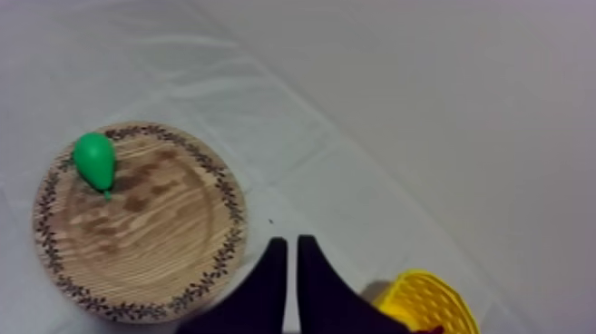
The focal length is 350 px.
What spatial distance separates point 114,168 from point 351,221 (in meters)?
0.378

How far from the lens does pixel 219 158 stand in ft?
1.737

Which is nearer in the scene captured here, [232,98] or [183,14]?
[232,98]

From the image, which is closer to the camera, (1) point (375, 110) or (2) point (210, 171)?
(2) point (210, 171)

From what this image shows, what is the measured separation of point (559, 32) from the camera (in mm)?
379

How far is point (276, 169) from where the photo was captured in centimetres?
56.8

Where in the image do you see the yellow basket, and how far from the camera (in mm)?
[426, 303], 460 mm

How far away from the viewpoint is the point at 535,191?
19.58 inches

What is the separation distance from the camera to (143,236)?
16.91 inches

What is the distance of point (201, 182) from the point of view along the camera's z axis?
50.2 cm

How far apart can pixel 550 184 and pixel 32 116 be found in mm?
858

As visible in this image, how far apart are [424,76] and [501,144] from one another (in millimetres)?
171

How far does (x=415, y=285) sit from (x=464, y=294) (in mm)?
196

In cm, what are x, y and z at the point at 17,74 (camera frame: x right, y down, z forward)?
(-51.0, -16.7, 47.5)

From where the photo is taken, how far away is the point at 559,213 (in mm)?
483

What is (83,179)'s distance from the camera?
436mm

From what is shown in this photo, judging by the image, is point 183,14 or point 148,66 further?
point 183,14

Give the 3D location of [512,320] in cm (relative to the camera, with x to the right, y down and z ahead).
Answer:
(43.2, 31.2, 56.6)
